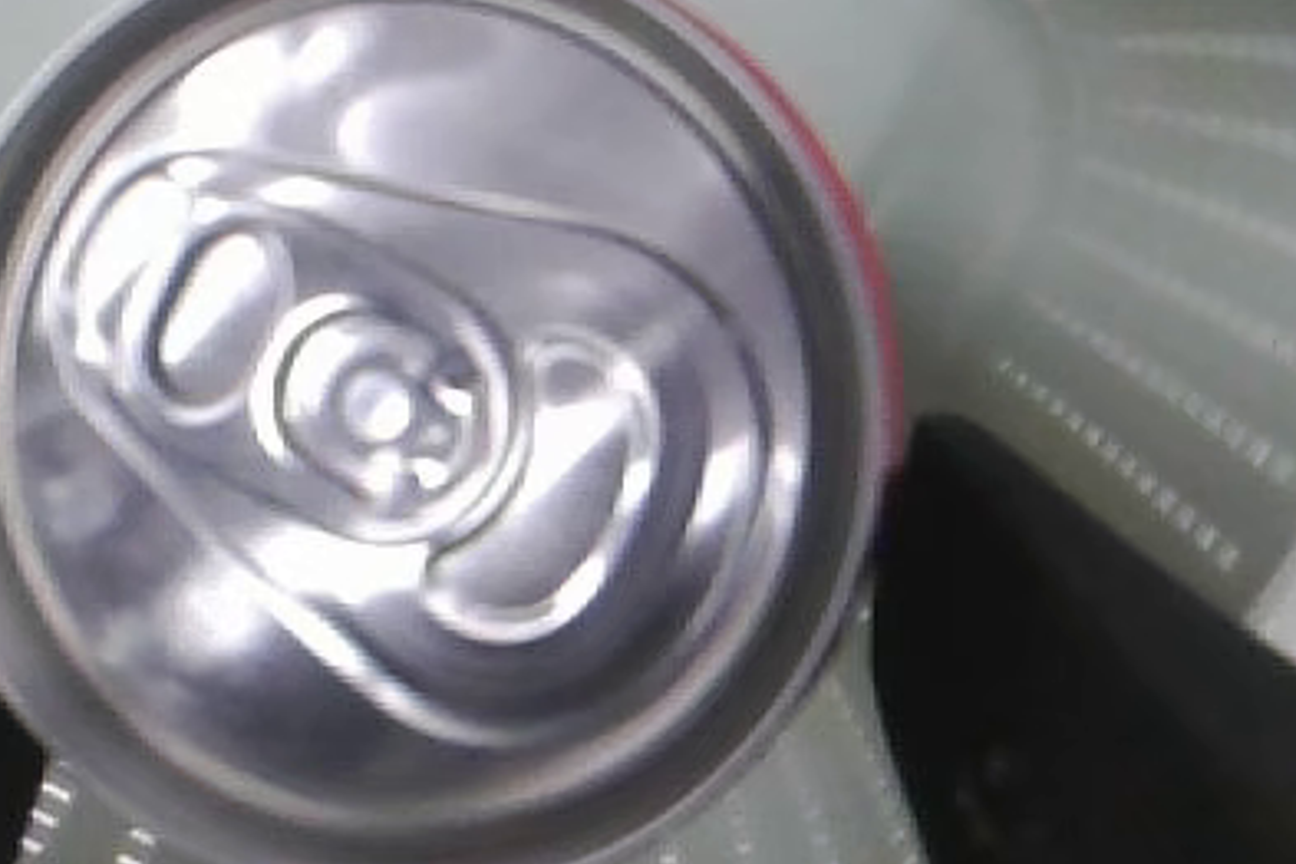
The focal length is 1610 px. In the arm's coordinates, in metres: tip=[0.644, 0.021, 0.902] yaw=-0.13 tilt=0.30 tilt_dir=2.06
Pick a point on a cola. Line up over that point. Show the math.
Cola: at (400, 420)
Where the gripper would land: (473, 566)
Error right in the picture: about 0.000 m
Error up in the picture: about 0.018 m
Picture right, in the arm's axes = (cos(yaw), sin(yaw)) = (cos(-0.13), sin(-0.13)) = (0.992, -0.130)
Picture up, in the arm's axes = (-sin(yaw), cos(yaw)) = (0.130, 0.992)
Move = error right * picture right + error up * picture up = 0.000 * (0.992, -0.130) + 0.018 * (0.130, 0.992) = (0.002, 0.018) m
Goal = tip + move = (0.644, 0.021) + (0.002, 0.018) = (0.646, 0.039) m
Distance to move = sqrt(0.002^2 + 0.018^2) = 0.018 m
Lined up before the move (within 0.02 m)? 0.018 < 0.02, so yes
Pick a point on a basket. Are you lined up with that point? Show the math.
Basket: at (1142, 156)
Where the gripper would land: (473, 566)
Error right in the picture: about 0.069 m
Error up in the picture: about 0.018 m
Picture right, in the arm's axes = (cos(yaw), sin(yaw)) = (cos(-0.13), sin(-0.13)) = (0.992, -0.130)
Picture up, in the arm's axes = (-sin(yaw), cos(yaw)) = (0.130, 0.992)
Move = error right * picture right + error up * picture up = 0.069 * (0.992, -0.130) + 0.018 * (0.130, 0.992) = (0.071, 0.009) m
Goal = tip + move = (0.644, 0.021) + (0.071, 0.009) = (0.715, 0.030) m
Distance to move = sqrt(0.071^2 + 0.009^2) = 0.072 m
Lined up (within 0.02 m)? 0.072 >= 0.02, so no
